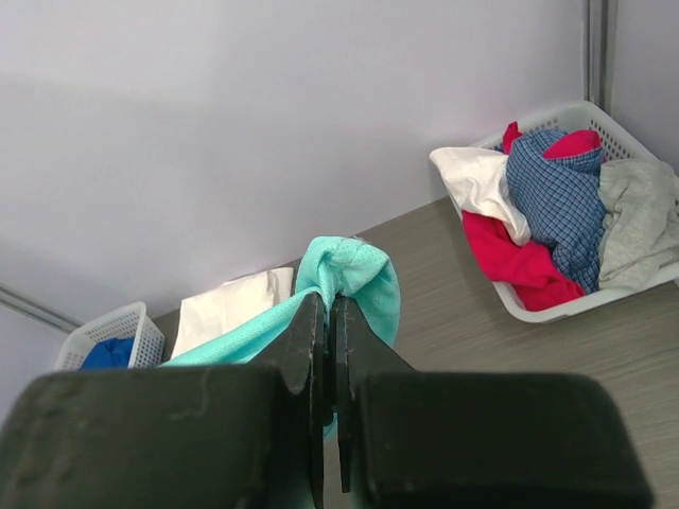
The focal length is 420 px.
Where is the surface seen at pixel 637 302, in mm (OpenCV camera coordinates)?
(411, 68, 571)

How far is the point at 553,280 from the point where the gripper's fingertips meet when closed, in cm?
47.1

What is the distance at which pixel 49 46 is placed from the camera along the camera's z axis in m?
0.542

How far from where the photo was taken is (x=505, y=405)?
1.28 inches

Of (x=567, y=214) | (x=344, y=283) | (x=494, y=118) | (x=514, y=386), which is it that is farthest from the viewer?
(x=494, y=118)

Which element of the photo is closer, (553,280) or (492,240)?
(553,280)

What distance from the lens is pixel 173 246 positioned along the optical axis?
2.772ft

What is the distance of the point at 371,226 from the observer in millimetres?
868

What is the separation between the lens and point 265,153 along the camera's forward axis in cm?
70.5

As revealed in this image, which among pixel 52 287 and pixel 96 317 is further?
pixel 96 317

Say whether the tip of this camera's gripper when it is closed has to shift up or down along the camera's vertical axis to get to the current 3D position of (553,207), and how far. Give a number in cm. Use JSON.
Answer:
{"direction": "up", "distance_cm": 7.7}

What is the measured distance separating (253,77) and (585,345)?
0.606 m

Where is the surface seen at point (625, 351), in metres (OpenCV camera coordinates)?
(0.377, 0.130, 0.546)

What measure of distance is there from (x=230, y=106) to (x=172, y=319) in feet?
1.882

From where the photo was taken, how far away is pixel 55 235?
2.586ft

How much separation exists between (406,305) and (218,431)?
71.4 centimetres

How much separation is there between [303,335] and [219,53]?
22.92 inches

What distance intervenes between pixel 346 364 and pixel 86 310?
108.3cm

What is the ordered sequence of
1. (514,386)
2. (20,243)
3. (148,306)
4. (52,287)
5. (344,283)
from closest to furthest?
1. (514,386)
2. (344,283)
3. (20,243)
4. (52,287)
5. (148,306)

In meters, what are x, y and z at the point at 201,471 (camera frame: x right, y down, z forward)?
(-0.010, 0.016, 0.030)

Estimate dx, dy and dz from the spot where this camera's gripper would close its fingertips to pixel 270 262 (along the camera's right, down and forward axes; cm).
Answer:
(-15.4, 0.1, 76.7)

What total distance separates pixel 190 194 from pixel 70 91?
9.25 inches

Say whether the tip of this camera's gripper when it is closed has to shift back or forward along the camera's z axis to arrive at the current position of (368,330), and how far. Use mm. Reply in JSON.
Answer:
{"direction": "back", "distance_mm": 46}

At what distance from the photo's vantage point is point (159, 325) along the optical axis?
999 mm

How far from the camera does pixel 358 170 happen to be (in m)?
0.753

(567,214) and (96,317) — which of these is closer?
(567,214)

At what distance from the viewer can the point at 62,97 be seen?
23.31 inches
